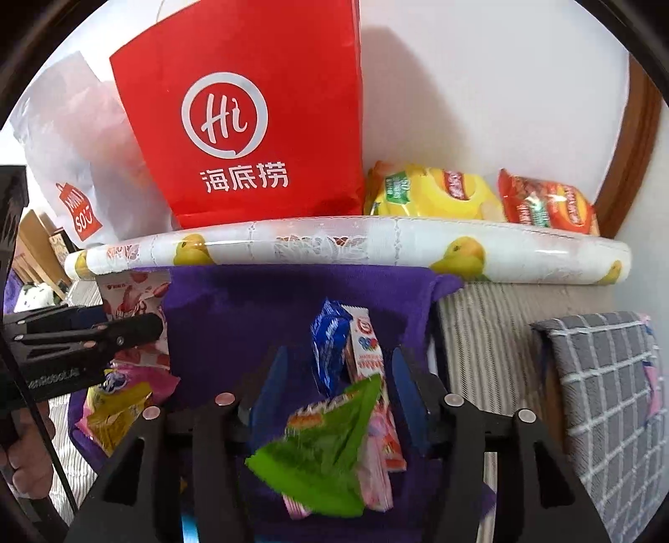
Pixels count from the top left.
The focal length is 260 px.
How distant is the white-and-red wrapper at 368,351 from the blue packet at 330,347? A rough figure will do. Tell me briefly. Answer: About 3 cm, straight-line.
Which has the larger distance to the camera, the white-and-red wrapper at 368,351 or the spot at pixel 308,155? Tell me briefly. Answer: Probably the spot at pixel 308,155.
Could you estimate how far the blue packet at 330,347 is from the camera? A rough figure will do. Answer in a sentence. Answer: The blue packet at 330,347 sits about 15 cm away.
